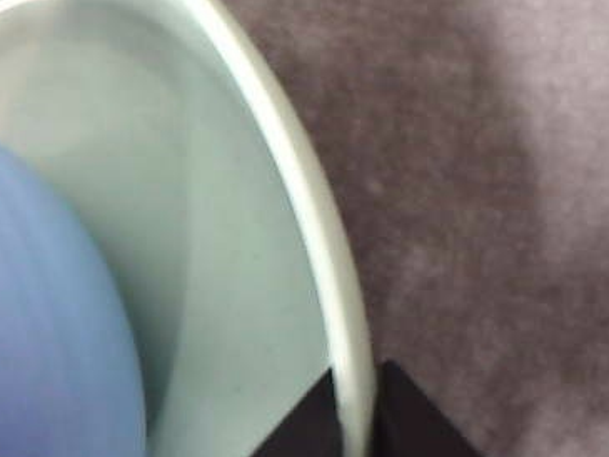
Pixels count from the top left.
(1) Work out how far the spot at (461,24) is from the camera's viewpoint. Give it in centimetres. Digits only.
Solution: 13.3
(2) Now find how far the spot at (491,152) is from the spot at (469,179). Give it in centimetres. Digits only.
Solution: 0.6
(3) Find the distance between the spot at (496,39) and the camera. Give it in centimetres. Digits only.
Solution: 12.9
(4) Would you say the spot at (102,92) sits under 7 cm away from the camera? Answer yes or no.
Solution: no
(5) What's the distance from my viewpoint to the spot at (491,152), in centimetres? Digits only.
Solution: 13.0
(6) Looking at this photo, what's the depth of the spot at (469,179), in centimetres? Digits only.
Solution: 13.2
